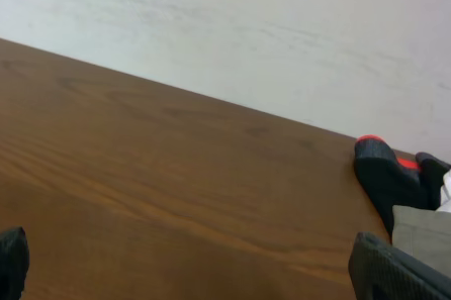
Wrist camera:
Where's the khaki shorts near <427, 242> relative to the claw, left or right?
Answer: Right.
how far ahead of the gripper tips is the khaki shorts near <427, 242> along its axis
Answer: About 204mm.
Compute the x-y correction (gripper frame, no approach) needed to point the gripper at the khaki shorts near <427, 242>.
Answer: 258mm to the right and 181mm down.
